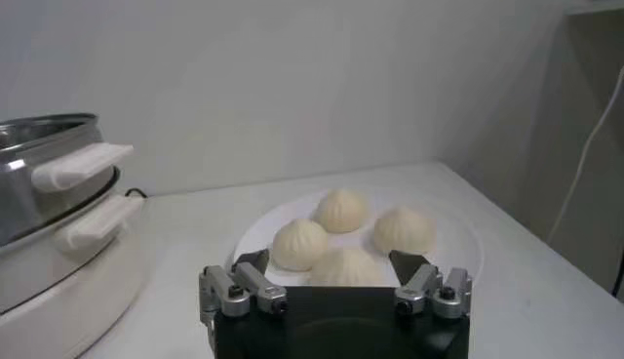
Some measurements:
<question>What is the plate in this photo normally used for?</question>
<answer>A plate is normally used for holding or serving food.</answer>
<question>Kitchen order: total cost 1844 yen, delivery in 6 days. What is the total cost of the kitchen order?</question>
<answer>The total cost of the kitchen order is 1844 yen.</answer>
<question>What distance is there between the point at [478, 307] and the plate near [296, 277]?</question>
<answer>0.210 m</answer>
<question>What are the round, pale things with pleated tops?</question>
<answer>Steamed buns</answer>
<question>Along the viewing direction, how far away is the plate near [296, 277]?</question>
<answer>0.403 m</answer>
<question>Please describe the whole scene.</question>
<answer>Four pale buns sit on a white plate on a white table, with a plain light wall behind. A steamer with white handles stands on the left. A black gripper with grey metal fingers reaches in from the bottom of the view.</answer>
